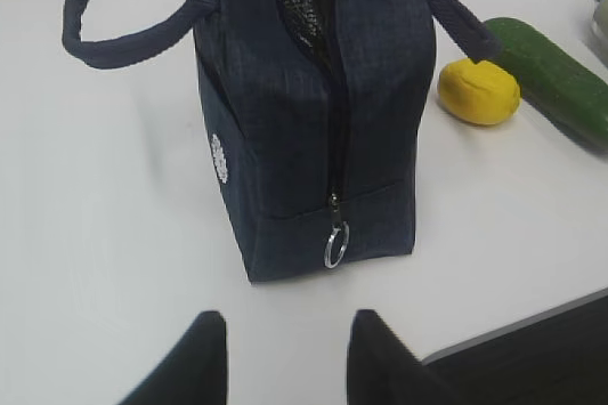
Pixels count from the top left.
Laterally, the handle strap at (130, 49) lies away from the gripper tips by 7.2cm to the left.
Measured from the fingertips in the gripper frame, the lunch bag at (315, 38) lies 1.4cm to the right, 5.1cm up and 15.9cm forward.
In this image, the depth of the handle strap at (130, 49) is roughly 26.6cm.
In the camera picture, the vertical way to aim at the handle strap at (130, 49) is up.
